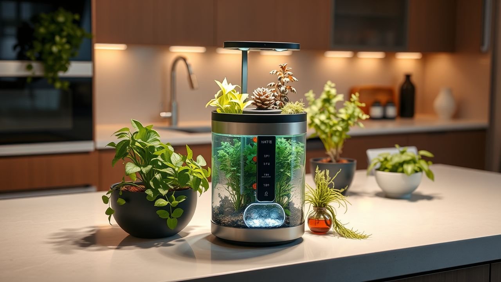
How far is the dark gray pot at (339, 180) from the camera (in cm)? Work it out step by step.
Edge pixels: (310, 168), (355, 168)
Actual span: about 14.4 cm
Span in pixels = 355 - 310 = 45 px
Focal length: about 560 px
Distance from the camera = focal length * actual span / span in pixels = 560 * 14.4 / 45 = 179.2 cm
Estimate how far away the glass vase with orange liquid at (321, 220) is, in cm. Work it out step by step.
Edge pixels: (319, 207), (319, 234)
Actual span: about 6.2 cm
Span in pixels = 234 - 207 = 27 px
Distance from the camera = focal length * actual span / span in pixels = 560 * 6.2 / 27 = 128.6 cm
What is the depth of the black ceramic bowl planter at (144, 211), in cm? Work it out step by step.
Edge pixels: (108, 204), (196, 203)
Actual span: about 19.1 cm
Span in pixels = sqrt((196 - 108)^2 + (204 - 203)^2) = 88 px
Distance from the camera = focal length * actual span / span in pixels = 560 * 19.1 / 88 = 121.5 cm
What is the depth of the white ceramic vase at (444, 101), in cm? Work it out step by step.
Edge pixels: (445, 87), (445, 119)
Actual span: about 26.1 cm
Span in pixels = 119 - 87 = 32 px
Distance from the camera = focal length * actual span / span in pixels = 560 * 26.1 / 32 = 456.8 cm
